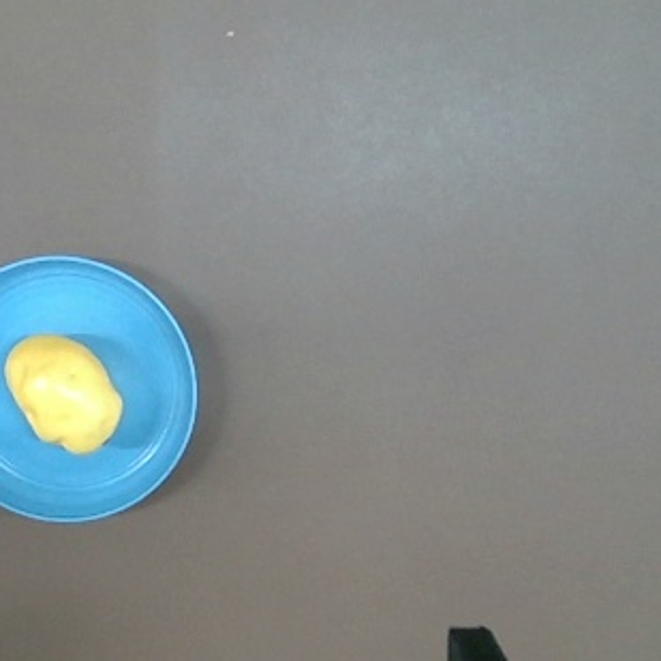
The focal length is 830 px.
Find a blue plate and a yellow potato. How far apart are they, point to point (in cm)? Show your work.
Blue plate: pixel (80, 298), depth ~ 60.7 cm
Yellow potato: pixel (63, 388), depth ~ 57.0 cm
Offset across the image ~ 6.4 cm
Depth offset = 60.7 - 57.0 = 3.7 cm
Distance = sqrt(offset across the image**2 + depth offset**2) = sqrt(6.4**2 + 3.7**2) = 7.4 cm
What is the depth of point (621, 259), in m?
0.606
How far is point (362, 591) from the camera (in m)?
0.649
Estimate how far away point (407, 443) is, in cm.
63.0
